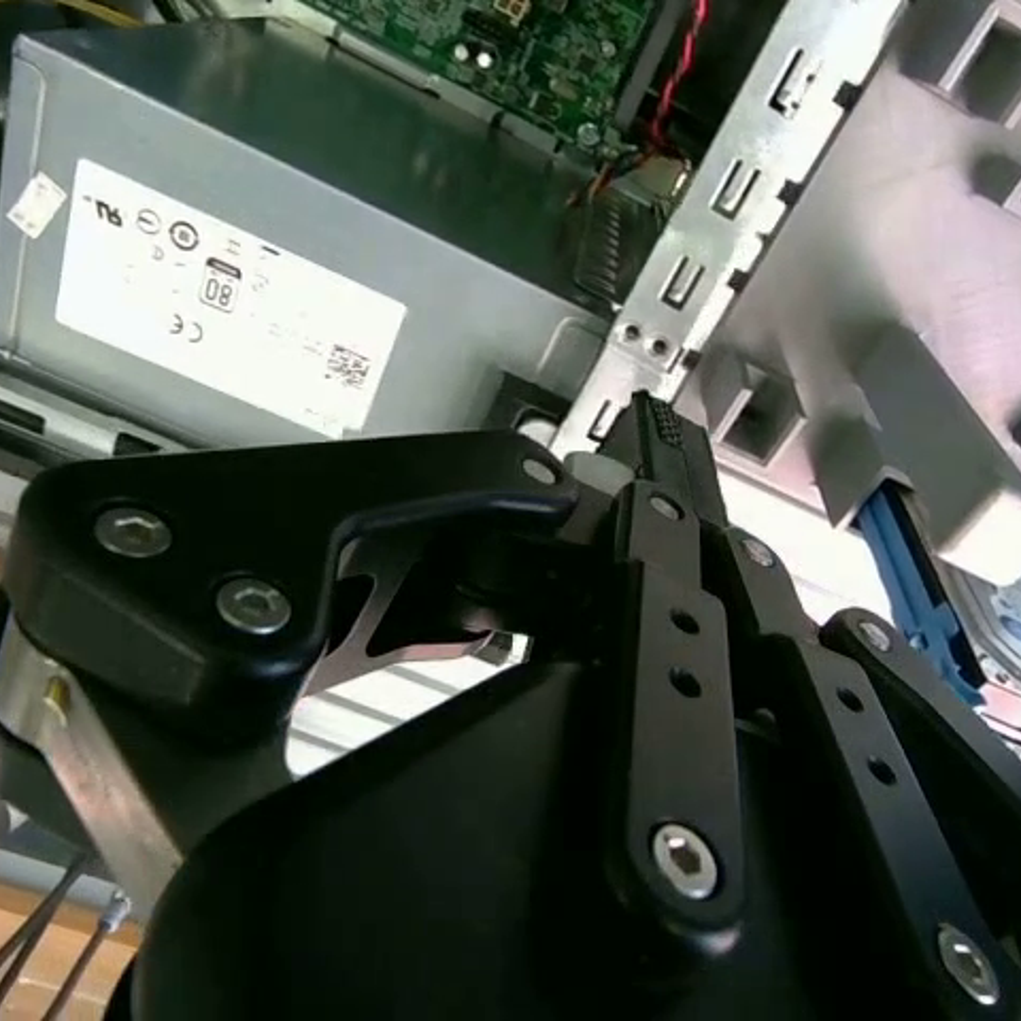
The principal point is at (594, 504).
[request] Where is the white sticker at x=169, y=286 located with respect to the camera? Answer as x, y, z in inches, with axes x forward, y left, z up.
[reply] (7.9, 4.0, 2.0)
